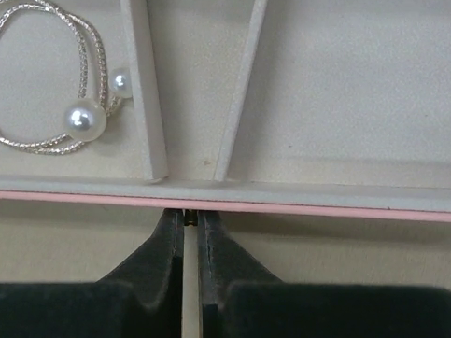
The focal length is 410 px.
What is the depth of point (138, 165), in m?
0.16
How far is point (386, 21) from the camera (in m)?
0.14
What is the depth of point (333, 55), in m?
0.14
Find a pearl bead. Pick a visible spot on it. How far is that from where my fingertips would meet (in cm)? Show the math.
Where the fingertips would meet: at (191, 211), depth ≈ 15.0 cm
Pearl bead: at (85, 116), depth ≈ 14.2 cm
Ahead = object depth − fingertip depth = 14.2 − 15.0 = -0.8 cm
Right of the fingertips ≈ -3.7 cm
Down from the fingertips ≈ -3.4 cm
Total distance = √(ahead² + right² + down²) = √((-0.8)² + (-3.7)² + (-3.4)²) = 5.1 cm
